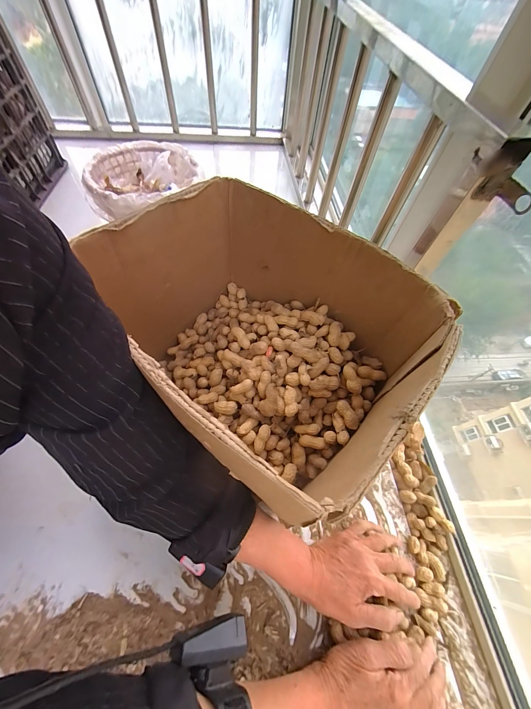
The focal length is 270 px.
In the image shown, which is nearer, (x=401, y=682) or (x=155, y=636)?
(x=401, y=682)

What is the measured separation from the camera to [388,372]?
1.156 ft

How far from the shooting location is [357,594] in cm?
30.7

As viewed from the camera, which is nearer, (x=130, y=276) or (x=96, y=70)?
(x=130, y=276)

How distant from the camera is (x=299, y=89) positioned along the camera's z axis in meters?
0.850

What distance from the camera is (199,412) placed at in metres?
0.189

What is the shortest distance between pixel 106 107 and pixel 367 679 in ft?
4.486

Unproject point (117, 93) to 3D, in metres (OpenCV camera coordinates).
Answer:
(-0.441, -0.775, 0.805)

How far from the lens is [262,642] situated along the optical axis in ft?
1.061

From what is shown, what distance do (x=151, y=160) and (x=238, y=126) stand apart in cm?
54.3

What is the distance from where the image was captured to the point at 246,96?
0.834m

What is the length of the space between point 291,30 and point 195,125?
14.17 inches

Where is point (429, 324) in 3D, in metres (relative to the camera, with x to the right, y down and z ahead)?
(0.169, -0.031, 0.280)

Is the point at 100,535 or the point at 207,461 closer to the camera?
the point at 207,461

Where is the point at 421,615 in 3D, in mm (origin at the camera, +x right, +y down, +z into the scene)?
(195, 327, 341)

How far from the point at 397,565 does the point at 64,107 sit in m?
1.369

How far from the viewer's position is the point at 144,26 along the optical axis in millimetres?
698

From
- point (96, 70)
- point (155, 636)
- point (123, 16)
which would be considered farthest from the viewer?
point (96, 70)

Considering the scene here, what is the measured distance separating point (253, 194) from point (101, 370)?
27.0 cm

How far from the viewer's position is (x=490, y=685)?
0.321 metres

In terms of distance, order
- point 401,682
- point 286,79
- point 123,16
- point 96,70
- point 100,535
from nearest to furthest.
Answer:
point 401,682 < point 100,535 < point 123,16 < point 96,70 < point 286,79

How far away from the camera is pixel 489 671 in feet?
1.065

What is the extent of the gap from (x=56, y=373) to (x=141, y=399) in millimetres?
57
